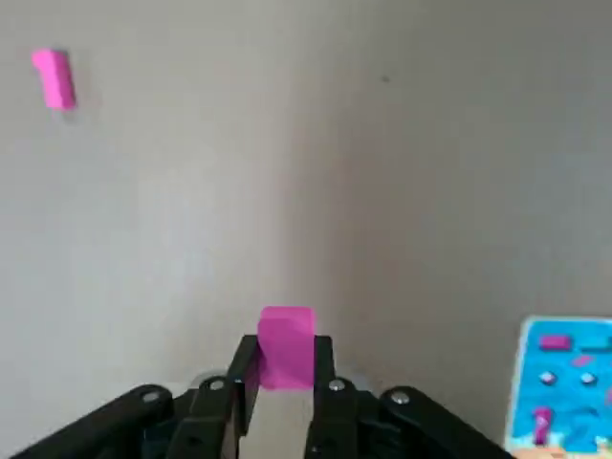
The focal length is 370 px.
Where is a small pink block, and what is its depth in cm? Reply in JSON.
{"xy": [549, 341], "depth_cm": 29.6}
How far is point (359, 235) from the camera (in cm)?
28.3
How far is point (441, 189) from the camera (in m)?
0.274
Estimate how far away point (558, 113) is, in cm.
25.9
